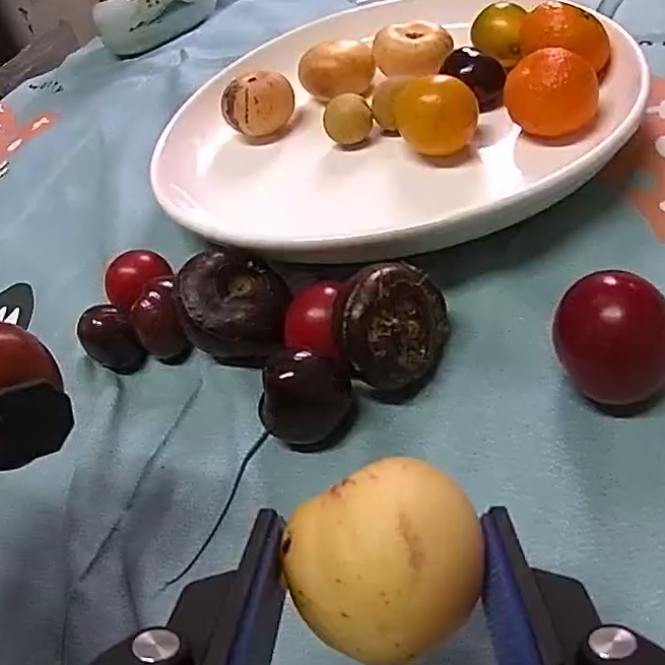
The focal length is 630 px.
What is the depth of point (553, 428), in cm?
18.8
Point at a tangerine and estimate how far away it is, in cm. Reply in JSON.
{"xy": [549, 92], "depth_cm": 25.0}
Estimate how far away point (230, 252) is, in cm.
23.7
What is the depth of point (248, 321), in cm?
22.2
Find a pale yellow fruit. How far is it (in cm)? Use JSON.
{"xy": [386, 550], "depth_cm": 9.8}
